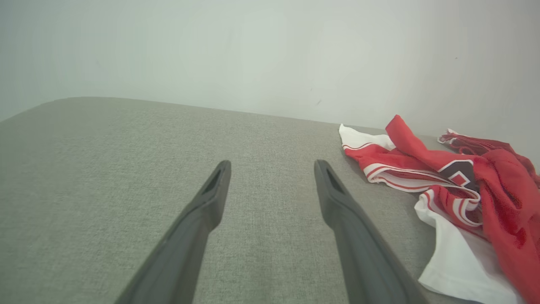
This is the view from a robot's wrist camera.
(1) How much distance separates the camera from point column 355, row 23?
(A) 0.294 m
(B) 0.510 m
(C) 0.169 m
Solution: B
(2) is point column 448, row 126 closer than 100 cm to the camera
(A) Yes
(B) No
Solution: A
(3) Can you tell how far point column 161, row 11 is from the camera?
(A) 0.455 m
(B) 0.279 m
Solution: A
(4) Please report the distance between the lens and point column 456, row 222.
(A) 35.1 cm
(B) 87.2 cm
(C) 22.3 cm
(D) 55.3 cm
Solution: C
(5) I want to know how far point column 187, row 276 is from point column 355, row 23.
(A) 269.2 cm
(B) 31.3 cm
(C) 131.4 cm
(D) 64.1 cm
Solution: D
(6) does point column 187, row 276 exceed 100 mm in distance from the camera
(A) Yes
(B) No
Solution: B
